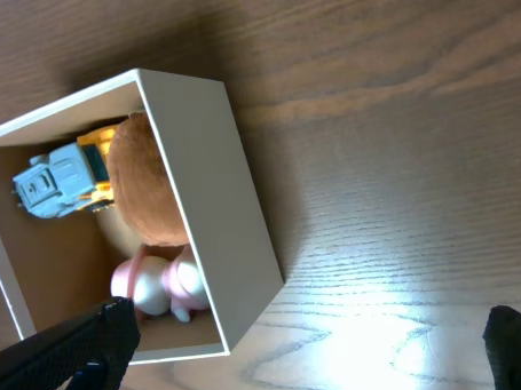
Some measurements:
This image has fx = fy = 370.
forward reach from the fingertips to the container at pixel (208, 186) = 17.1 centimeters
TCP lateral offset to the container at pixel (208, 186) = left: 7.2 centimeters
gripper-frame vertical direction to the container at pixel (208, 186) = down
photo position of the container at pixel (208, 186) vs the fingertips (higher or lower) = higher
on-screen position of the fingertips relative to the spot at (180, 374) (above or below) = above
